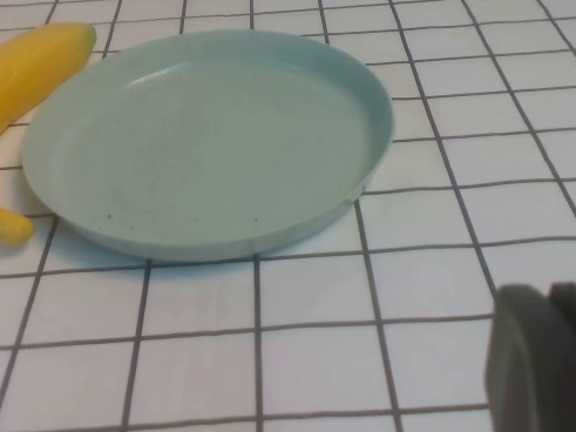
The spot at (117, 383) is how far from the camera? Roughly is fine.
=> The spot at (117, 383) sits about 26 cm away.
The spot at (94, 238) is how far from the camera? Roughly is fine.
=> The spot at (94, 238) sits about 31 cm away.
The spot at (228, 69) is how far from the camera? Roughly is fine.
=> The spot at (228, 69) sits about 42 cm away.
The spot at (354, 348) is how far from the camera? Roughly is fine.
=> The spot at (354, 348) sits about 28 cm away.
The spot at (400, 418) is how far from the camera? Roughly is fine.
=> The spot at (400, 418) sits about 25 cm away.
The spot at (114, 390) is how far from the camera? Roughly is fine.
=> The spot at (114, 390) sits about 26 cm away.
